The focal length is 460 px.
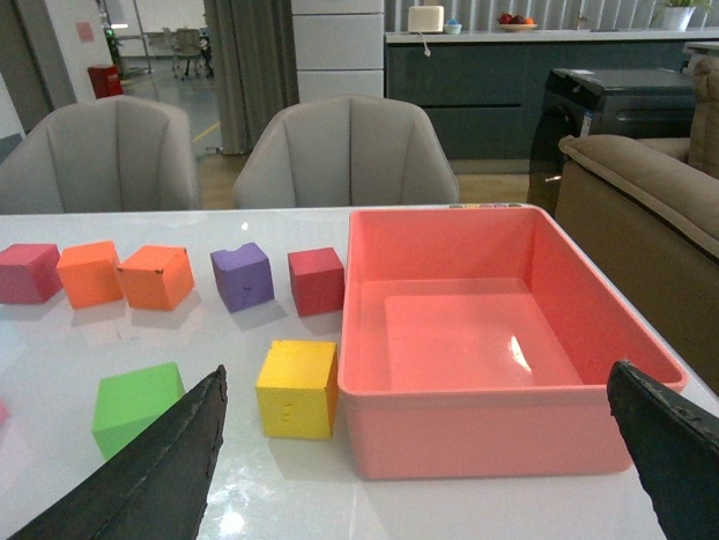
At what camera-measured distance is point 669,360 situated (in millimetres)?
328

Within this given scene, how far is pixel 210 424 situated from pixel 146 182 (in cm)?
109.5

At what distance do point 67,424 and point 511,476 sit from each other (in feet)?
1.322

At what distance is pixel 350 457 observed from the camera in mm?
393

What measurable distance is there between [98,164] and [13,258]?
56.1 cm

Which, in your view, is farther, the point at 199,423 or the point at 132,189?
the point at 132,189

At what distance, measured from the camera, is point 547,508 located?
34.8 cm

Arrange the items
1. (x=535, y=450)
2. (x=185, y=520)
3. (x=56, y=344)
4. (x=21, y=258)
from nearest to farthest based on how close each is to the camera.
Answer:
(x=185, y=520), (x=535, y=450), (x=56, y=344), (x=21, y=258)

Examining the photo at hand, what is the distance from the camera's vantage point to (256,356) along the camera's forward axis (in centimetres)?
50.9

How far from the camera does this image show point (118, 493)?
0.216 feet

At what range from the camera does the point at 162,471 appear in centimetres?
7.3

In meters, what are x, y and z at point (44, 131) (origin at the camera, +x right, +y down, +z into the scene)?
(-0.715, -0.315, 1.040)

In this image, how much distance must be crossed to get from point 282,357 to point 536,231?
1.210 feet

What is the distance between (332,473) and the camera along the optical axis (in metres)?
0.379

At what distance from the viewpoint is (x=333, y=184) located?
107.3 centimetres

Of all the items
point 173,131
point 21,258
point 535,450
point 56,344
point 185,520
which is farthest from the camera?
point 173,131

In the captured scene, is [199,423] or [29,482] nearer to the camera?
[199,423]

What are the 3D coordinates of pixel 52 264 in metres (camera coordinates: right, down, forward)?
(-0.412, -0.008, 0.614)

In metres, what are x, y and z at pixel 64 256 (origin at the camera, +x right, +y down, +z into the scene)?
(-0.377, -0.018, 0.584)

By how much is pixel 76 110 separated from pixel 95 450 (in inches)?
37.17

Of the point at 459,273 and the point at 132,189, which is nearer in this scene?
the point at 459,273

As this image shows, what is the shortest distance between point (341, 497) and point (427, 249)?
1.117 feet

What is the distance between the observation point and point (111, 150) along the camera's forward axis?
3.532ft
